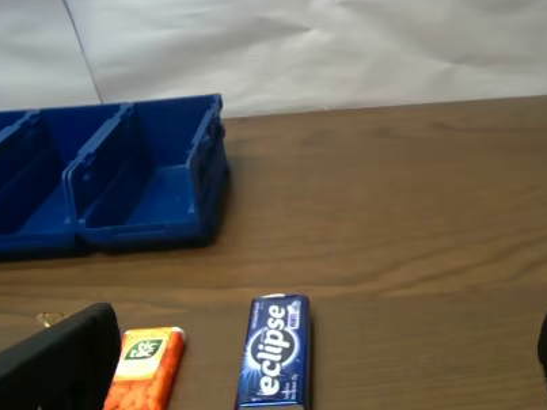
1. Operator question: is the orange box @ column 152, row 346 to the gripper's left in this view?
yes
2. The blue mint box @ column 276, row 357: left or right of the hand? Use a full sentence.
For alignment with the blue mint box @ column 276, row 357, the direction of travel is left.
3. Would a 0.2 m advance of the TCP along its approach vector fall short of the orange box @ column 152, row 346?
no
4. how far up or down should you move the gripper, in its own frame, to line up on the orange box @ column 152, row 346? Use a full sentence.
Seen from the wrist camera, the orange box @ column 152, row 346 sits off the gripper axis vertically, at 0.154 m down.
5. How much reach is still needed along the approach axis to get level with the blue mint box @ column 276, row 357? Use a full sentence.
The gripper's remaining advance to be level with the blue mint box @ column 276, row 357 is 0.100 m.
